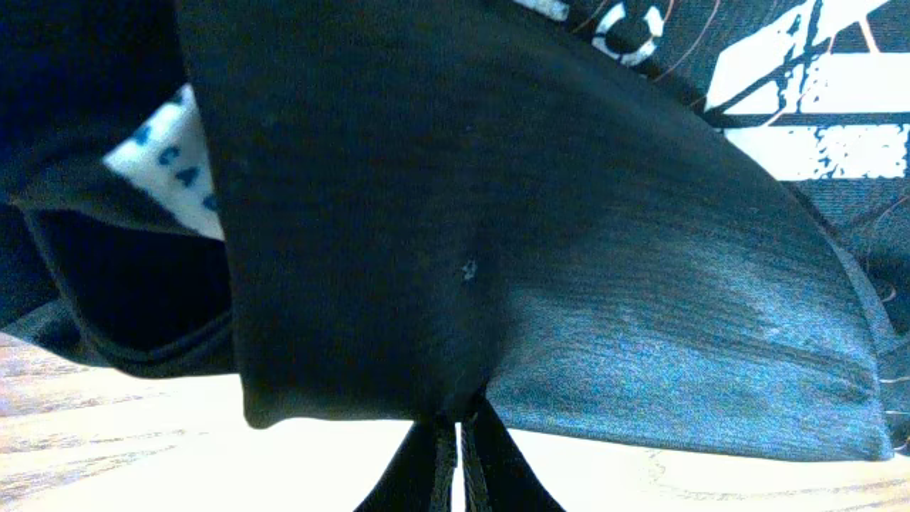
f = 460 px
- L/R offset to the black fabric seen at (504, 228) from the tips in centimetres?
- 0.9 centimetres to the right.
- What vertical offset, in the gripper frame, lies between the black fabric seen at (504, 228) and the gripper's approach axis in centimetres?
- 3.9 centimetres up.
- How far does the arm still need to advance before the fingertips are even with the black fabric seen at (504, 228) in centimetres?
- 0.9 centimetres.
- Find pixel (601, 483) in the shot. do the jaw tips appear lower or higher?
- Higher.
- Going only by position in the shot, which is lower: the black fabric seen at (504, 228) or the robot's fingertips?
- The robot's fingertips.
